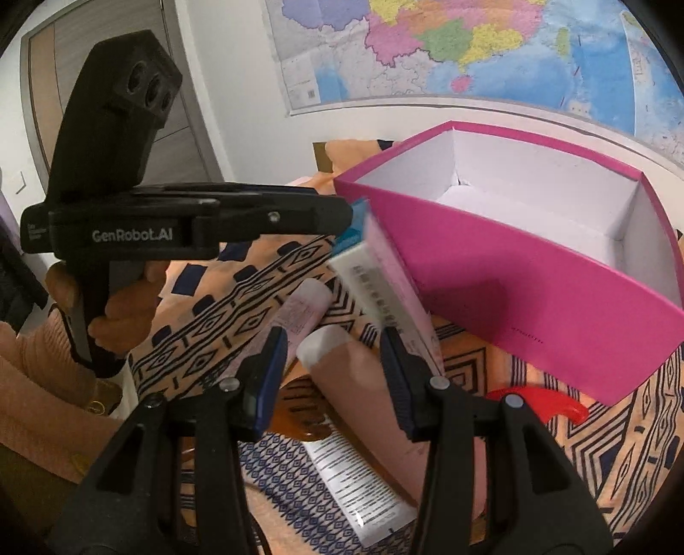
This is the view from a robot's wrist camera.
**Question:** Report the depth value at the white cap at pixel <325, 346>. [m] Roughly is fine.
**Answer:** around 0.18 m

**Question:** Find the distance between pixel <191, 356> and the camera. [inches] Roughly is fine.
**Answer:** around 9 in

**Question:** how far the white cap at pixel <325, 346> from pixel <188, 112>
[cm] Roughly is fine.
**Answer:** around 139 cm

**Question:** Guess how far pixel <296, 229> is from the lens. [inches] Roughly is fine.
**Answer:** around 4 in

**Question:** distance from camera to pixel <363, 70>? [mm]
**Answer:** around 401 mm

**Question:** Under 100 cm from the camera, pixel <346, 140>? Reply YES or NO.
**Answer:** YES

